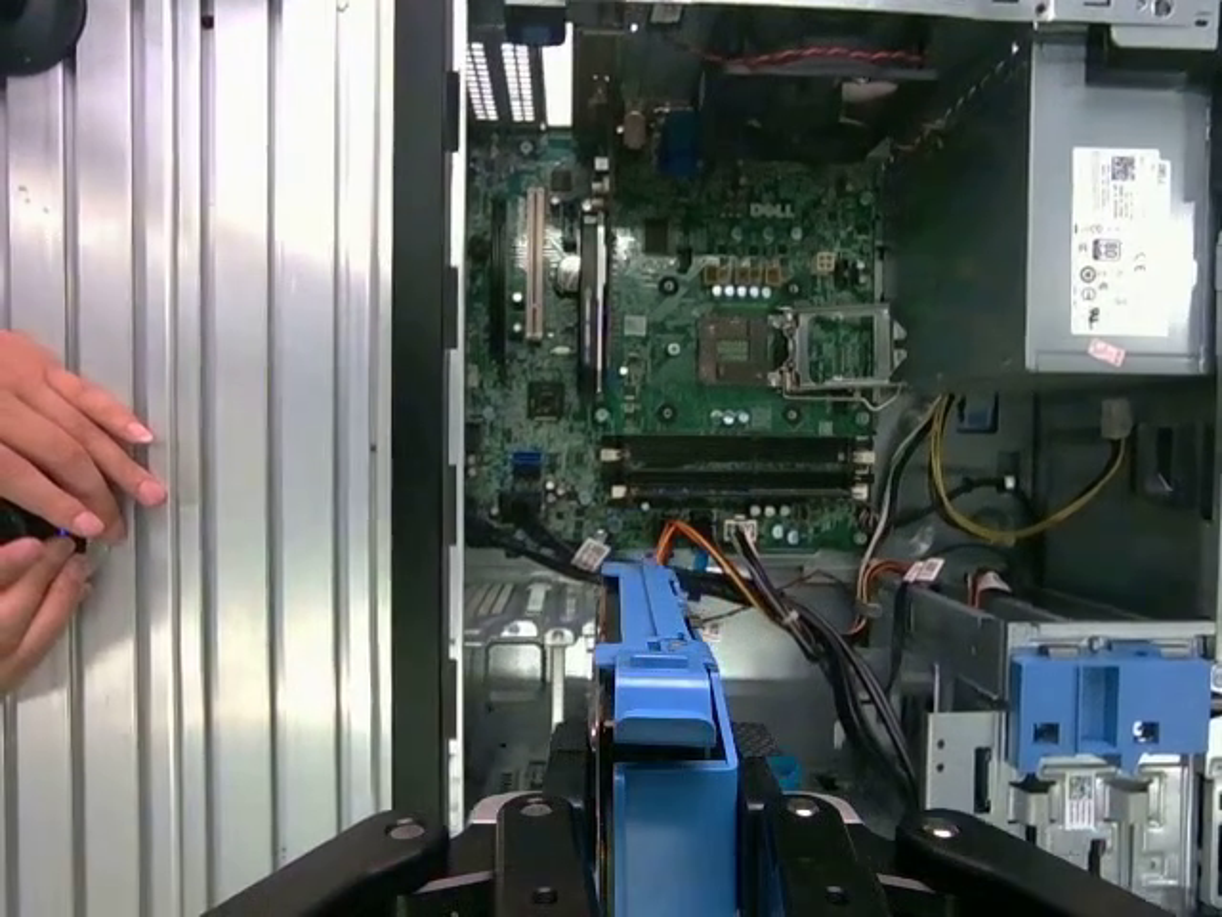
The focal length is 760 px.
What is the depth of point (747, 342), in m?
0.449
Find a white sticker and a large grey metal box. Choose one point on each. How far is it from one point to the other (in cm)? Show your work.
White sticker: pixel (1121, 186), depth ~ 31.4 cm
Large grey metal box: pixel (1051, 239), depth ~ 31.4 cm
Gap across the image ~ 3.8 cm
Depth gap = 31.4 - 31.4 = 0.0 cm
Total distance = sqrt(gap across the image**2 + depth gap**2) = sqrt(3.8**2 + 0.0**2) = 3.8 cm
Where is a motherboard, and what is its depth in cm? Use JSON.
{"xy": [680, 348], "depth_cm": 44.9}
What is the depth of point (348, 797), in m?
0.465
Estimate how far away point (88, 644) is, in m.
0.455
